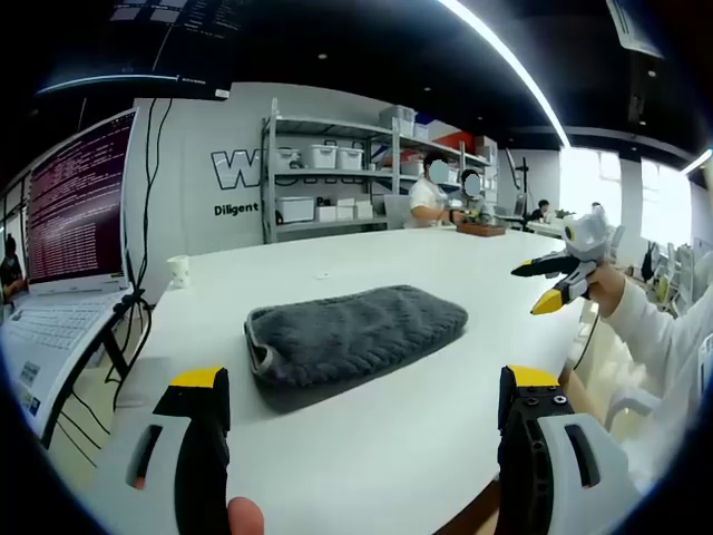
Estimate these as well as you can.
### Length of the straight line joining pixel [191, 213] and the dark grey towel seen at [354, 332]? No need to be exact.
2661 millimetres

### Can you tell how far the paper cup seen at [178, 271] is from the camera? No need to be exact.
514 millimetres

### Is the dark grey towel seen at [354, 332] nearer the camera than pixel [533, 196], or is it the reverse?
the dark grey towel seen at [354, 332]

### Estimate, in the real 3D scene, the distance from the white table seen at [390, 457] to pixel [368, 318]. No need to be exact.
229 millimetres

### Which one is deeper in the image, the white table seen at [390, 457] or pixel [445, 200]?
pixel [445, 200]

